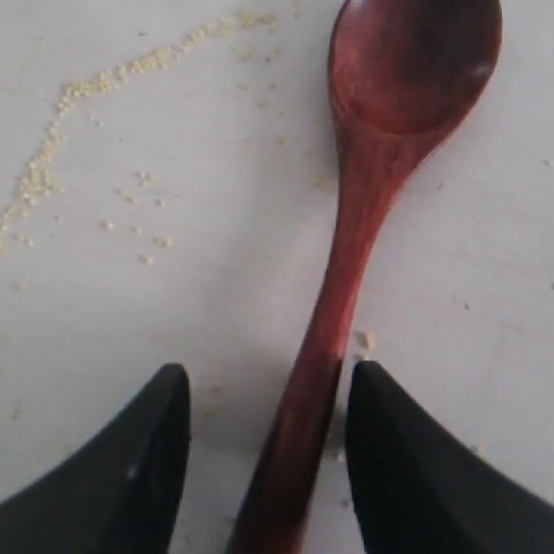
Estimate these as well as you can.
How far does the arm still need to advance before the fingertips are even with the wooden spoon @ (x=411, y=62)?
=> 5.3 centimeters
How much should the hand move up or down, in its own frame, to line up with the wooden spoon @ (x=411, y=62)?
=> 6.6 centimeters up
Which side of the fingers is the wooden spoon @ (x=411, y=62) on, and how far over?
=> 3.6 centimeters to the right
